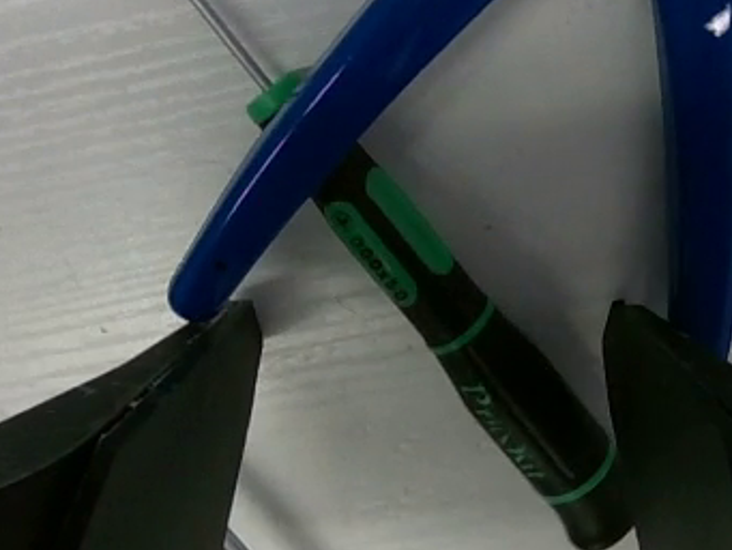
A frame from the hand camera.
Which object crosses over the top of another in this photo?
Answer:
A blue handle lies across the black and green screwdriver.
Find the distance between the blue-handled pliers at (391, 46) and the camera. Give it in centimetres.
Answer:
Approximately 11.3 cm.
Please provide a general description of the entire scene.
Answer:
A black and green screwdriver lies diagonally on a pale surface with faint streaks. Glossy blue curved pieces, resembling the handles of a hand tool, extend into view from the top, and one of them passes across the screwdriver. Two dark gripper fingers are visible at the lower left and lower right.
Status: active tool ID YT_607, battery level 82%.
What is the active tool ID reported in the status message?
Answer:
YT_607
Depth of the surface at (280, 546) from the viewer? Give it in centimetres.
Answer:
Approximately 17.8 cm.
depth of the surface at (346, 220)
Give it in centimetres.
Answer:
Approximately 13.2 cm.
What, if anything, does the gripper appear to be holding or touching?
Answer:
Apparently touching the blue handles
